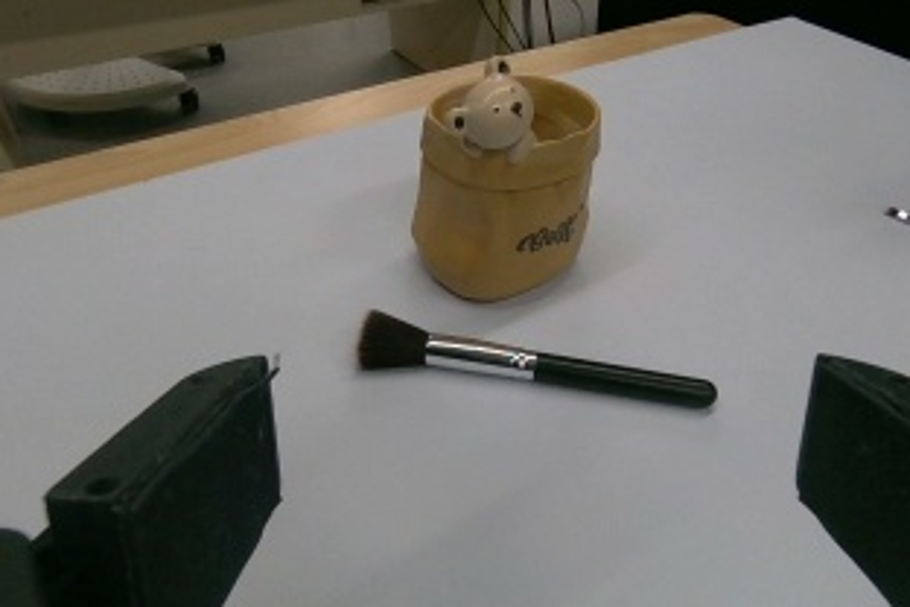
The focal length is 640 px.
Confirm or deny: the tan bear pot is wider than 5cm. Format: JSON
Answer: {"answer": true}
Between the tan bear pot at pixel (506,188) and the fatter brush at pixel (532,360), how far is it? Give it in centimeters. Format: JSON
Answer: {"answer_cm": 7.1}
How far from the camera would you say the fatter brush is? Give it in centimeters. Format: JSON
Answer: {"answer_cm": 26.1}
